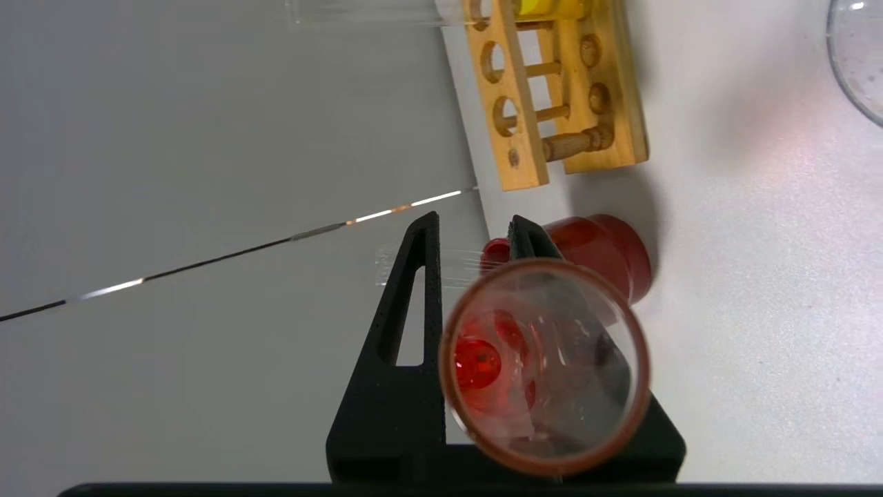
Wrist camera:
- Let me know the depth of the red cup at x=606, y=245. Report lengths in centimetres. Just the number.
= 28.6
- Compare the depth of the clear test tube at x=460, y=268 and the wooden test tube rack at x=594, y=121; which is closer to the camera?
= wooden test tube rack
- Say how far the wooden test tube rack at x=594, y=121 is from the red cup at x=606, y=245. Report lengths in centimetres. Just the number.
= 8.1
